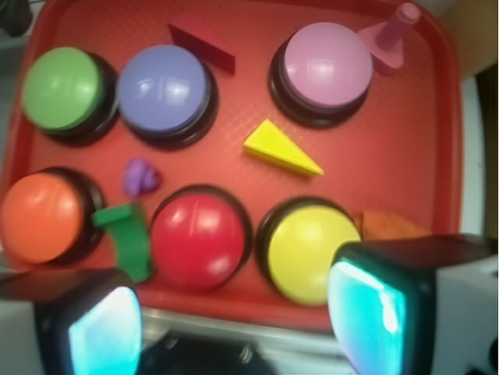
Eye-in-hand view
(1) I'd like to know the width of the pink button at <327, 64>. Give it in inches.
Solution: 2.8 in
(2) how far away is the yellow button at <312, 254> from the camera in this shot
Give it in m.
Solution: 0.183 m from the camera.
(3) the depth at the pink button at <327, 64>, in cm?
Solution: 19.6 cm from the camera.
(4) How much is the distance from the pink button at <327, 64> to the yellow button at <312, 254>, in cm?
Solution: roughly 14.5 cm
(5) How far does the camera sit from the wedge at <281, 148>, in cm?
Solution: It's 19.8 cm away.
